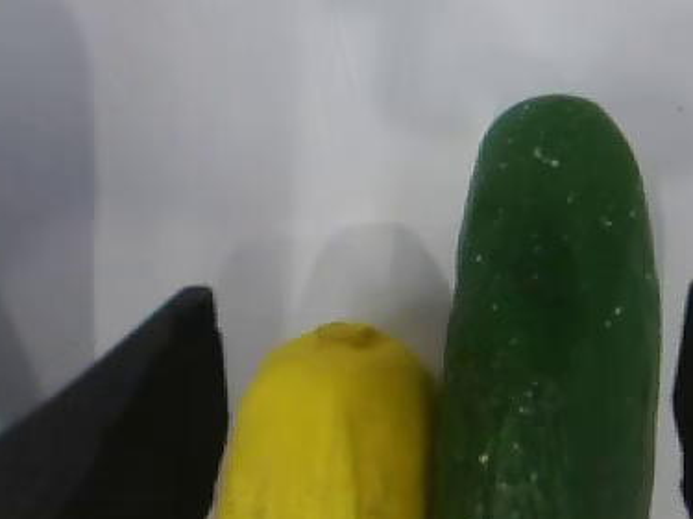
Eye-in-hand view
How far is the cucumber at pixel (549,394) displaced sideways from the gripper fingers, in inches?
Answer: Right 0.7in.
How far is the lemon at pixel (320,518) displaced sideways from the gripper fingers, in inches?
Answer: Left 0.9in.
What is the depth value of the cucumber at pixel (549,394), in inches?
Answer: Approximately 6.3in.
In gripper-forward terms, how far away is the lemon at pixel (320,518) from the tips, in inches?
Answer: Approximately 1.0in.
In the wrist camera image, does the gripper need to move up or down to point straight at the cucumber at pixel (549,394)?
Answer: Down.
